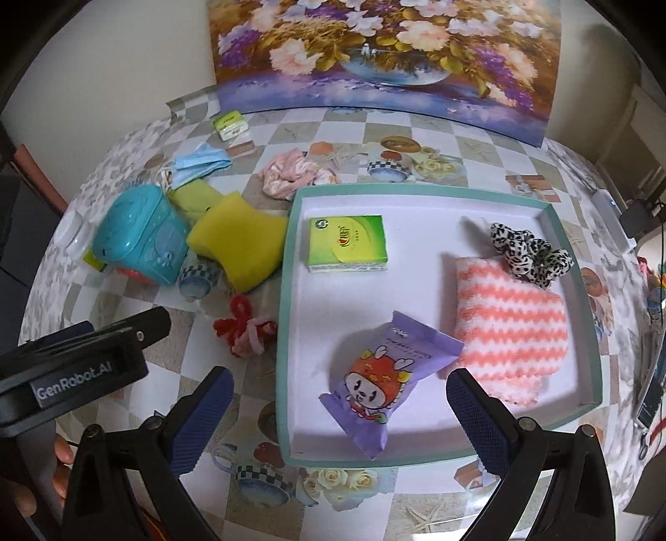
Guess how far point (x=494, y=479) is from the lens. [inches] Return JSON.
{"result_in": 5.6}
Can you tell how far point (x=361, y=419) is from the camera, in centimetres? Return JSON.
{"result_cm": 15.0}
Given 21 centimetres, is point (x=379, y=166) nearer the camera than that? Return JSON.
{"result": false}
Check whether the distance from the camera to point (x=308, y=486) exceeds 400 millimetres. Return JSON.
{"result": false}
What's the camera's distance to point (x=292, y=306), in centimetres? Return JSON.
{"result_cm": 20.4}
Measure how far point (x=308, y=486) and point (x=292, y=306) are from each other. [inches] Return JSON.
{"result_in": 5.8}
